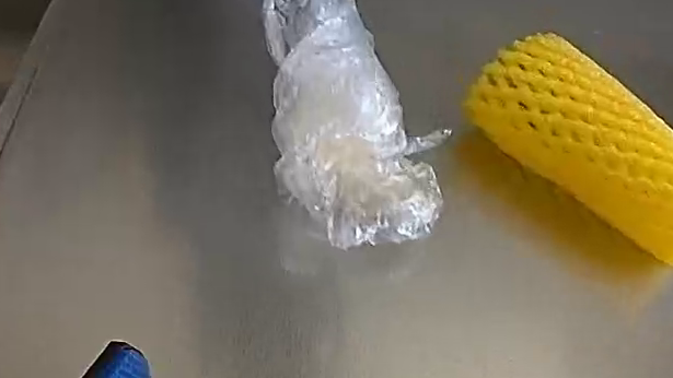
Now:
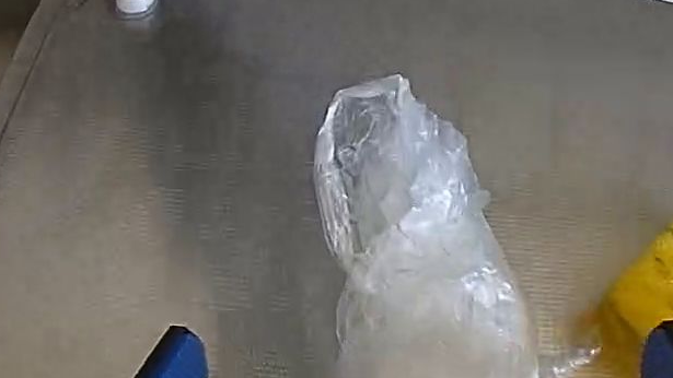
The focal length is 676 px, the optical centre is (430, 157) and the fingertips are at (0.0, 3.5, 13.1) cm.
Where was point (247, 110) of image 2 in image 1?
[220, 34]
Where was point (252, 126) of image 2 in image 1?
[223, 45]
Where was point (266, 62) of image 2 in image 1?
out of view
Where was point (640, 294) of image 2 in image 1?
[479, 99]
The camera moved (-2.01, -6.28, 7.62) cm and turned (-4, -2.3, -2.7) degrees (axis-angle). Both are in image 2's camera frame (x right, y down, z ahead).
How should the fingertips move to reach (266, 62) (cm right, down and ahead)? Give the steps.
Match in image 1: out of view, so can't triangulate
Depth by eye ≈ 18.1 cm
Right of the camera = (x − centre x) × depth ÷ focal length = (266 − 430) × 18.1 ÷ 676 = -4.4 cm
Down from the camera = (y − centre y) × depth ÷ focal length = (62 − 157) × 18.1 ÷ 676 = -2.5 cm
From the fingertips = (right, down, depth) − fingertips = (-4.4, -2.5, 18.1) − (0.0, 3.5, 13.1) = (-4.4, -6.0, 5.0) cm
Would the fingertips close on that exact spot? no
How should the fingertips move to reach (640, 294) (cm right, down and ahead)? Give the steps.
Match in image 1: (479, 99)
Lens distortion: small
With the camera's turn undone = (479, 99) rotated by (4, 2.3, 2.7) degrees = (511, 54)
Disparity in y = 54 − 294 = -240 px
Pixels from centre = 54 − 157 = -103 px
Depth = (focal length × move down − pixels from centre × move ahead) ÷ disparity = (676 × (-6.28) − (-103) × 7.62) ÷ (-240) = (-4245.28 − (-784.86)) ÷ (-240) = -3460.42 ÷ (-240) = 14.4 cm
Right of the camera ≈ 4.7 cm
Down from the camera ≈ 3.1 cm
From the fingertips = (right, down, depth) − fingertips = (4.7, 3.1, 14.4) − (0.0, 3.5, 13.1) = (4.7, -0.4, 1.3) cm
Would the fingertips close on that exact spot? maybe
